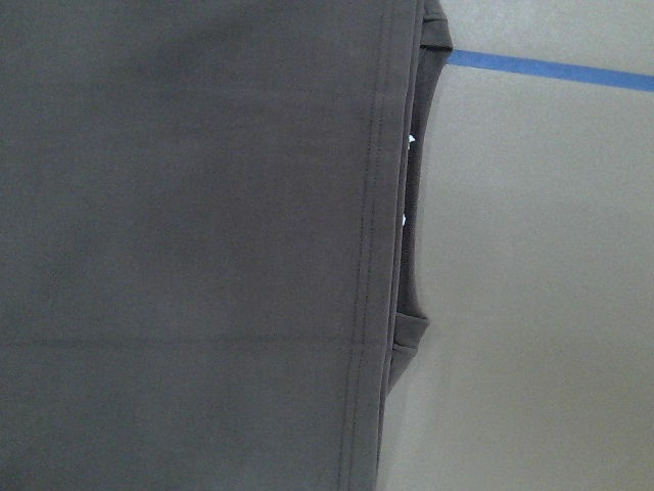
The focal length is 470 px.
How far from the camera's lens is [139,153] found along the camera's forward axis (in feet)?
0.98

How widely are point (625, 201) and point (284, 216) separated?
208 mm

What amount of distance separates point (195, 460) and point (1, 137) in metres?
0.24

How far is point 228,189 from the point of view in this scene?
295 mm

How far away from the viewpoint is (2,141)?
30.1 cm

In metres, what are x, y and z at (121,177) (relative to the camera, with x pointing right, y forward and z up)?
(-0.130, 0.297, 0.042)

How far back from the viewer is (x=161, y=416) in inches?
11.29

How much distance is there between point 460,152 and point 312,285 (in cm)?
12.3

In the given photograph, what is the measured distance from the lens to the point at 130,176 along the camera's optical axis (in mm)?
297

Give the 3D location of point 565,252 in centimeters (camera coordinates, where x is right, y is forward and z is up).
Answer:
(14.4, 28.7, -0.5)

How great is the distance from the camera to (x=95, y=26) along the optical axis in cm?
30.5

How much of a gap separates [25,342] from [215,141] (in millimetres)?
171

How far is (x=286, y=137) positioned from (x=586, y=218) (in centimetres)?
19.0

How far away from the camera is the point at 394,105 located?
291 millimetres

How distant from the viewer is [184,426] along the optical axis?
0.29 meters

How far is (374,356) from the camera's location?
282 mm

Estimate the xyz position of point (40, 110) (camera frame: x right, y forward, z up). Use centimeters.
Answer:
(-18.5, 30.2, 8.5)

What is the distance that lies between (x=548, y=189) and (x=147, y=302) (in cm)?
25.6
